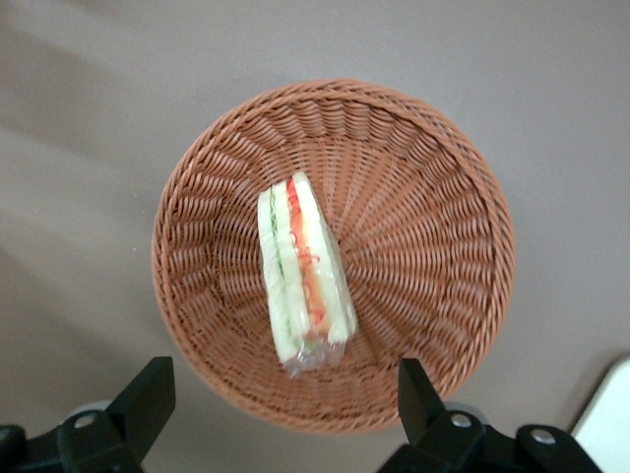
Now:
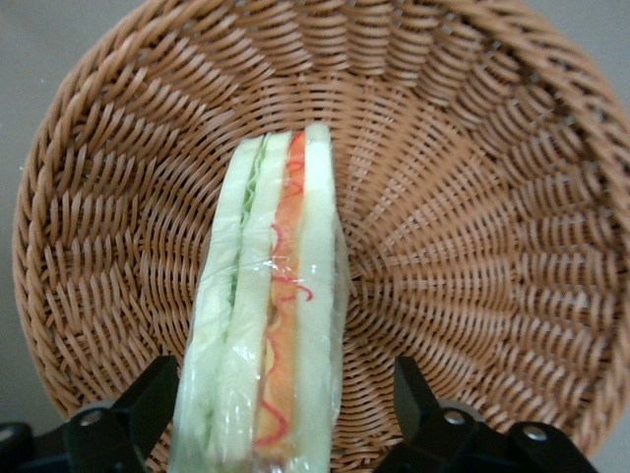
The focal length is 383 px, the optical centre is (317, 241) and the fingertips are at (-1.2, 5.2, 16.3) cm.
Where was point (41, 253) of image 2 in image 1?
[171, 288]
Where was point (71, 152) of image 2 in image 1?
[173, 228]
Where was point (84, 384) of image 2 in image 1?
[211, 359]
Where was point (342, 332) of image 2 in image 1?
[340, 273]
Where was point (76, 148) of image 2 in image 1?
[175, 225]
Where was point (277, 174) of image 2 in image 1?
[284, 206]
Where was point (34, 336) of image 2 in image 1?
[178, 336]
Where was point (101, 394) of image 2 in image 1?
[222, 363]
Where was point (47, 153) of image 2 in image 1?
[163, 232]
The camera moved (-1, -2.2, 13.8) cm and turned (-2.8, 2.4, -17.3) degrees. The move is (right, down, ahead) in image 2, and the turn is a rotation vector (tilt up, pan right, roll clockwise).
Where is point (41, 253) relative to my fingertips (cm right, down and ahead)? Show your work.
Same point in image 1: (171, 288)
Lens distortion: small
Corrected for the turn = (171, 288) rotated by (2.8, -2.4, 17.3) degrees = (148, 221)
Shift in x = 148 - 41 = 107 px
Pixels from centre = 148 - 317 = -169 px
Depth = (focal length * move right - pixels from centre * move ahead) / shift = (383 * (-1) - (-169) * 13.8) / 107 = (-383 - (-2332.2)) / 107 = 1949.2 / 107 = 18.2 cm
Right of the camera = (x - centre x) * depth / focal length = (41 - 317) * 18.2 / 383 = -13.1 cm
Down from the camera = (y - centre y) * depth / focal length = (253 - 241) * 18.2 / 383 = 0.6 cm
From the fingertips = (right, down, depth) - fingertips = (-13.1, 0.6, 18.2) - (-1.2, 5.2, 16.3) = (-11.9, -4.6, 1.9) cm
Is that point where the fingertips would close? no
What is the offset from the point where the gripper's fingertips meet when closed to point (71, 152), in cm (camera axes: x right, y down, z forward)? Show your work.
Same point in image 1: (173, 228)
Lens distortion: small
Corrected for the turn = (173, 228) rotated by (2.8, -2.4, 17.3) degrees = (167, 163)
Shift in x = 167 - 71 = 96 px
Pixels from centre = 167 - 317 = -150 px
Depth = (focal length * move right - pixels from centre * move ahead) / shift = (383 * (-1) - (-150) * 13.8) / 96 = (-383 - (-2070)) / 96 = 1687 / 96 = 17.6 cm
Right of the camera = (x - centre x) * depth / focal length = (71 - 317) * 17.6 / 383 = -11.3 cm
Down from the camera = (y - centre y) * depth / focal length = (152 - 241) * 17.6 / 383 = -4.1 cm
From the fingertips = (right, down, depth) - fingertips = (-11.3, -4.1, 17.6) - (-1.2, 5.2, 16.3) = (-10.1, -9.3, 1.3) cm
Is that point where the fingertips would close? no
